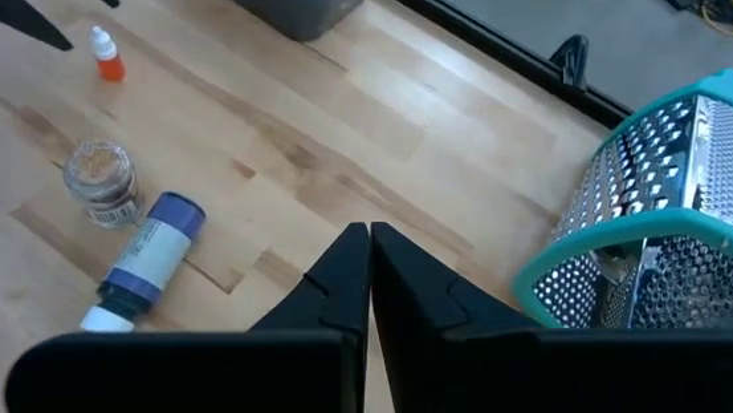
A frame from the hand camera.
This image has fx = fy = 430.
Question: Please tell me the depth of the jar as seen from the camera. (in mm)
Answer: approximately 261mm

Question: The jar: how long? (in mm)
Answer: approximately 61mm

